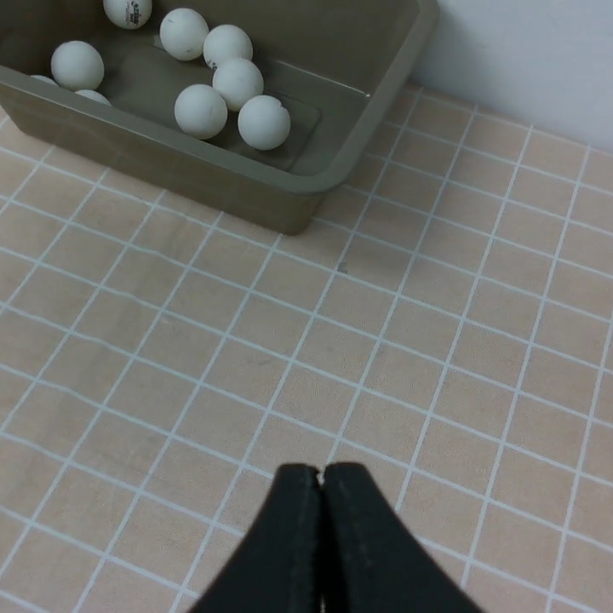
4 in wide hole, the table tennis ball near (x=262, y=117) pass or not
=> Yep.
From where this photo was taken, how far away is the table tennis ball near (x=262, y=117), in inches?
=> 22.6 in or so.
